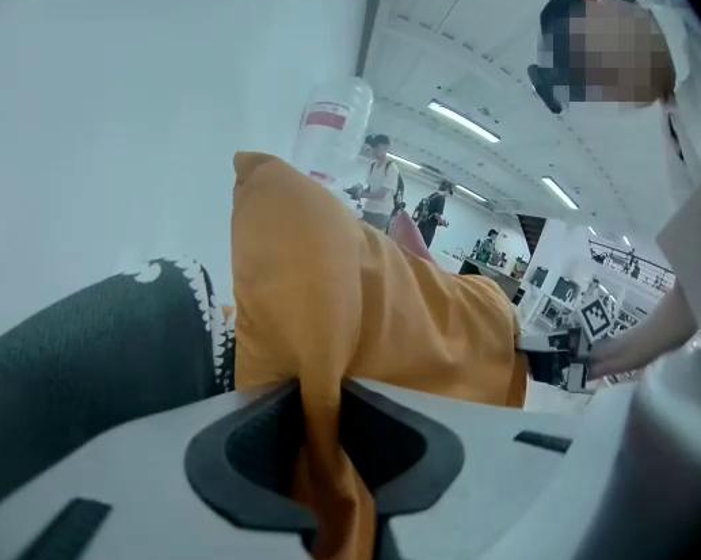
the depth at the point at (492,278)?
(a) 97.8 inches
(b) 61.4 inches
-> (a)
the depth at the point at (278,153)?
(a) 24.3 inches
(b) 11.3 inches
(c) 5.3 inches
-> (a)
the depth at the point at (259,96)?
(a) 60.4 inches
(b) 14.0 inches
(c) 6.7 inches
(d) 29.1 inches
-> (b)
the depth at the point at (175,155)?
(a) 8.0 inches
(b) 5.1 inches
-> (a)
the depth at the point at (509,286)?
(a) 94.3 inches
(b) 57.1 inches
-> (a)
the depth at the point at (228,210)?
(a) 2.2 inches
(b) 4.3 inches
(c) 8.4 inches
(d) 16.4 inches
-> (d)
